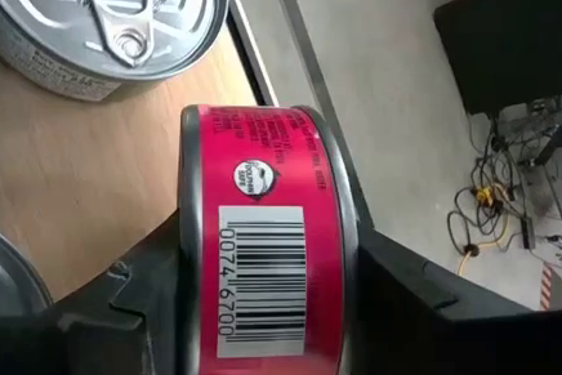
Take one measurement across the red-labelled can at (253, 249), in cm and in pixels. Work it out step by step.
Actual size ≈ 3.3 cm
Edges: (182, 249), (355, 249)
Apparent size = 355 − 182 = 173 px
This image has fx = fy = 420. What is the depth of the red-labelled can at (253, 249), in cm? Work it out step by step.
Distance from the camera = focal length × actual size ÷ apparent size = 420 × 3.3 ÷ 173 = 8.0 cm
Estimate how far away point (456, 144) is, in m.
2.047
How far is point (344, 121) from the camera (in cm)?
158.5
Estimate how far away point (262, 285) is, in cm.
7.7
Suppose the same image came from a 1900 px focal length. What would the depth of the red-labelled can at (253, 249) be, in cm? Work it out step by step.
Distance from the camera = focal length × actual size ÷ apparent size = 1900 × 3.3 ÷ 173 = 36.2 cm
